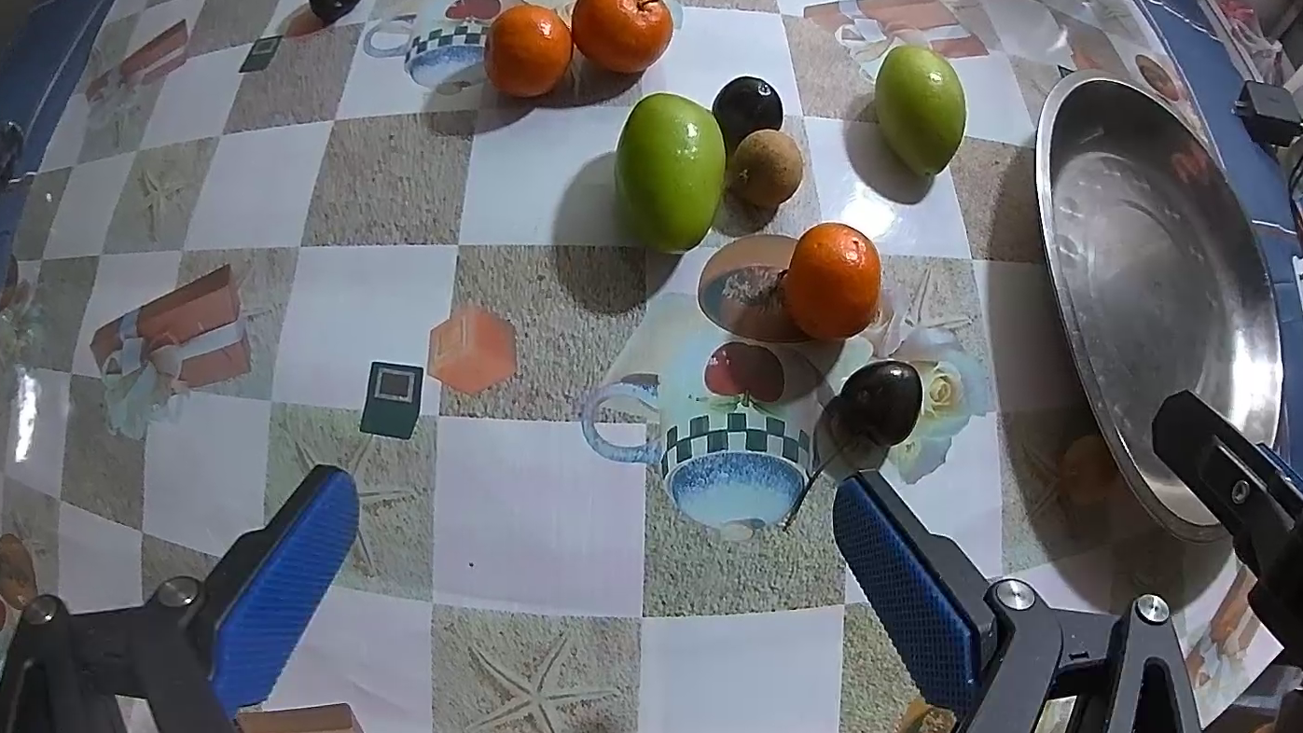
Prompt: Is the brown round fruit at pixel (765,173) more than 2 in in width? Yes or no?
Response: No

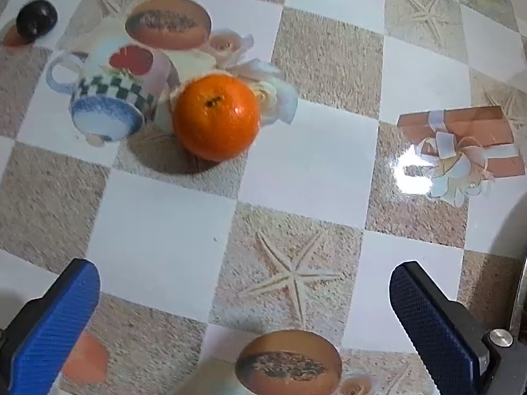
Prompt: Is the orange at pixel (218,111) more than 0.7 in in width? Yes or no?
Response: Yes

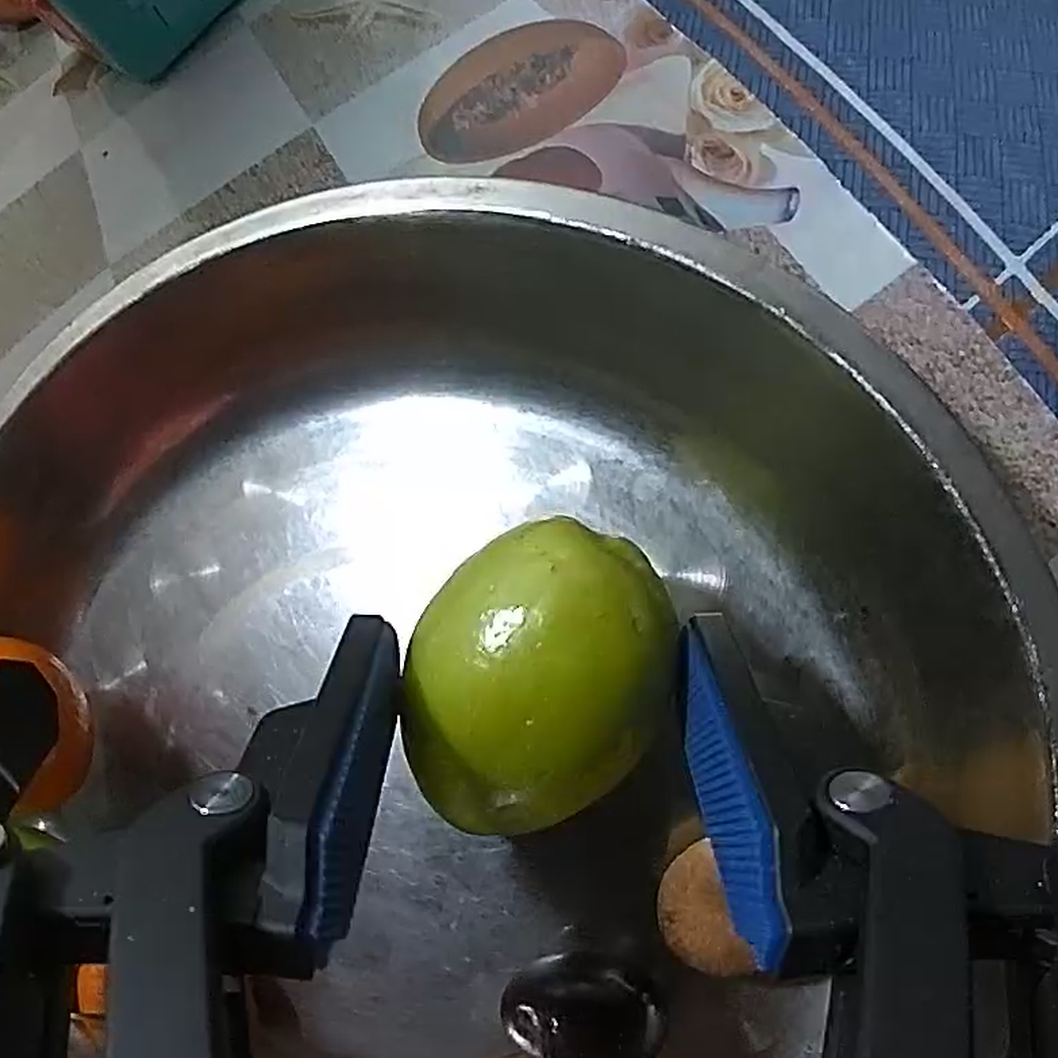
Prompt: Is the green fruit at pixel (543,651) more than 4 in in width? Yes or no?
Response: No

